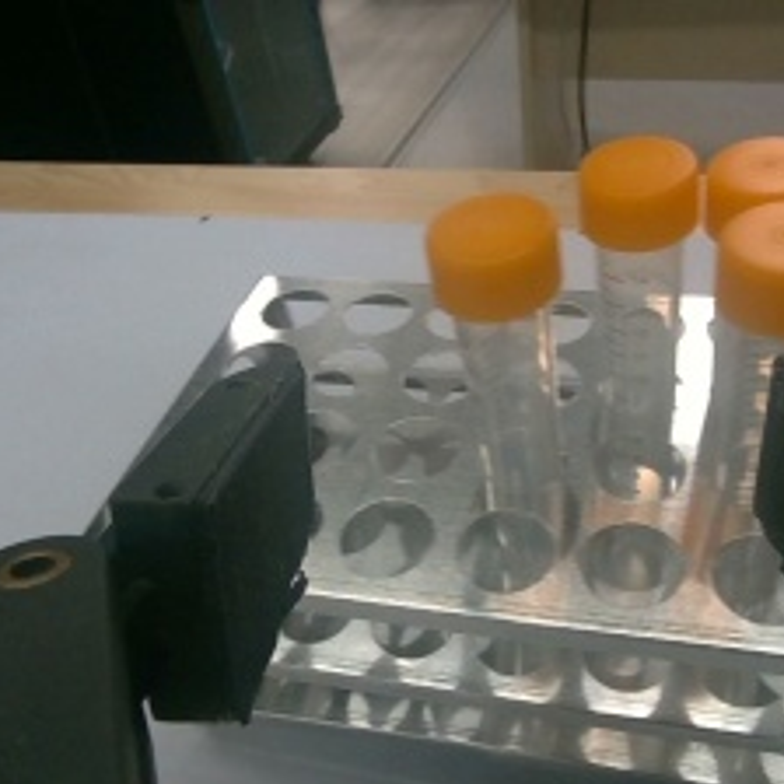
the orange cap near (638, 169)_width: 1.9 cm.
the perforated metal rack near (621, 645) to the orange cap near (638, 169) straight line: 8.2 cm.
